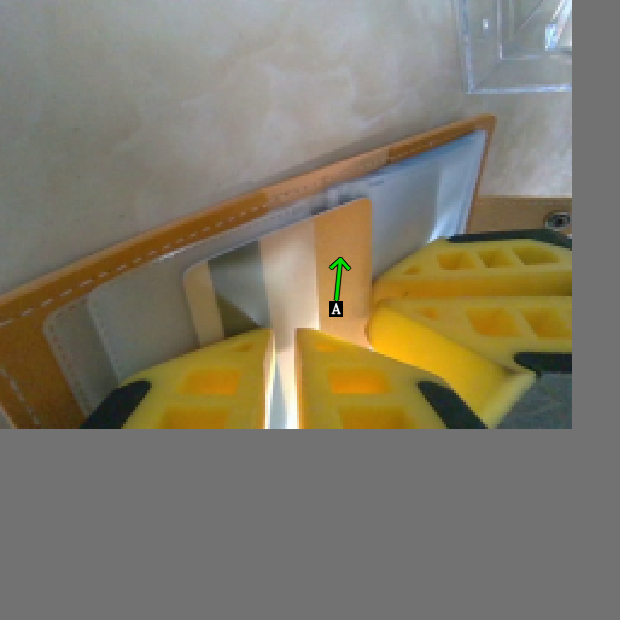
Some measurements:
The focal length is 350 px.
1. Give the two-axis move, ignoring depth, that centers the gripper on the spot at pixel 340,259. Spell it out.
sixteen millimetres to the right, then nineteen millimetres up
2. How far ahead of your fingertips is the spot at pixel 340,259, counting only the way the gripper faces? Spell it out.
thirteen millimetres
